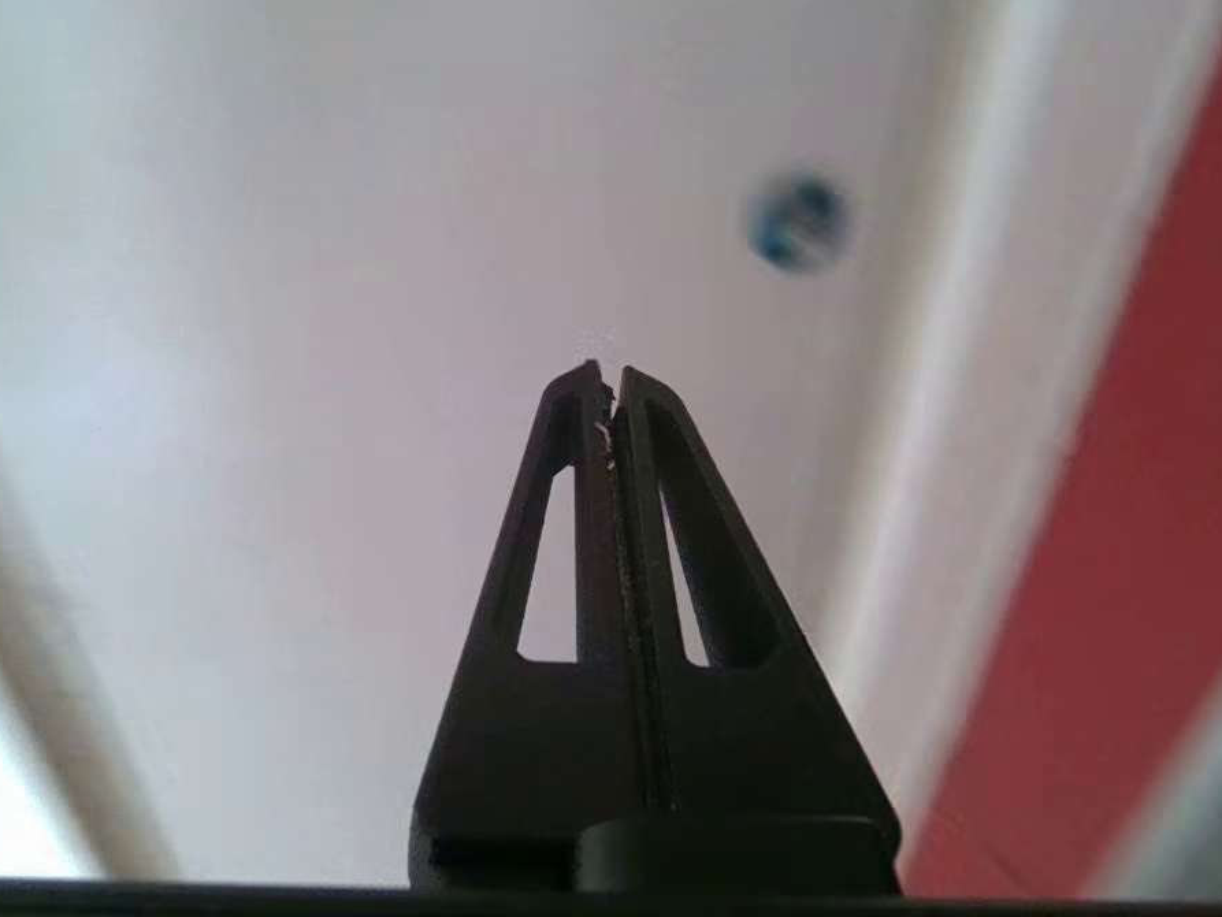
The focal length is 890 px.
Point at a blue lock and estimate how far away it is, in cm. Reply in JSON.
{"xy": [797, 222], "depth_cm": 49.0}
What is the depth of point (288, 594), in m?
0.57
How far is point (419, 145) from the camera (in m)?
0.43
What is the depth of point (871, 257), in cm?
51.1
